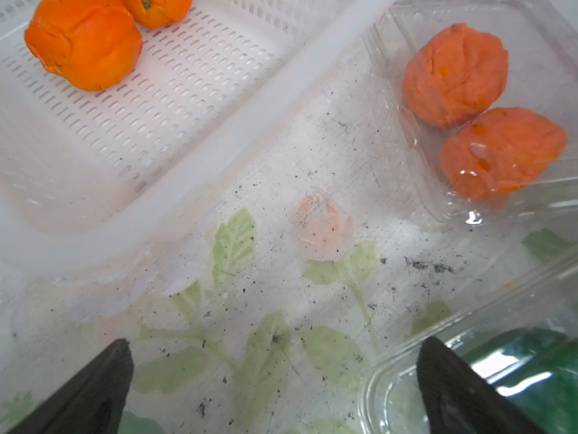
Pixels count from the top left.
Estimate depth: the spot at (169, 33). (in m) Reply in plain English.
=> The spot at (169, 33) lies at roughly 0.264 m from the camera.
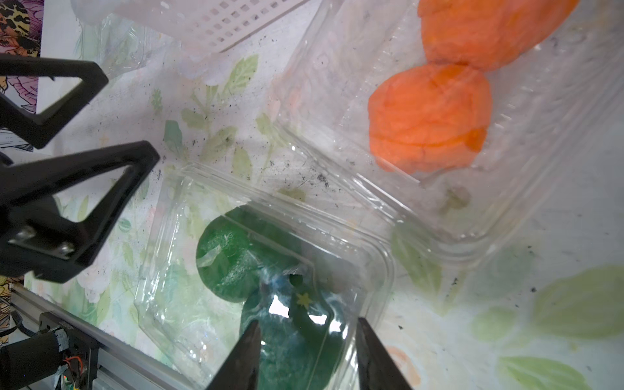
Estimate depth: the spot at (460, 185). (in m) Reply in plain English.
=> The spot at (460, 185) lies at roughly 0.143 m from the camera.
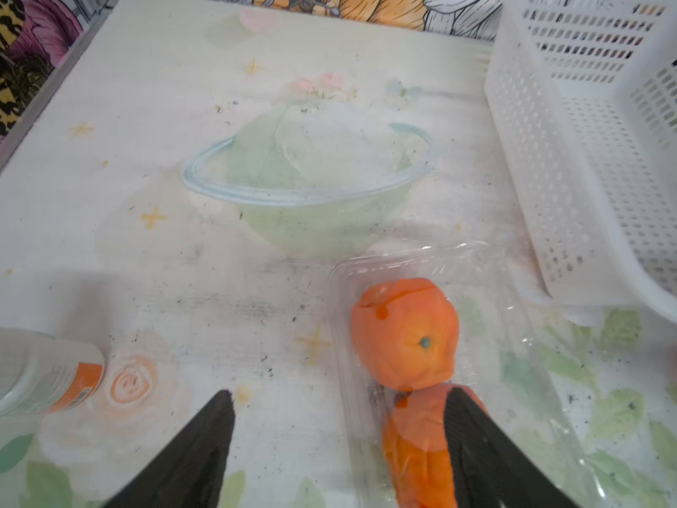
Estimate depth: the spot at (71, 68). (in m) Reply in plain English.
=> The spot at (71, 68) lies at roughly 0.339 m from the camera.
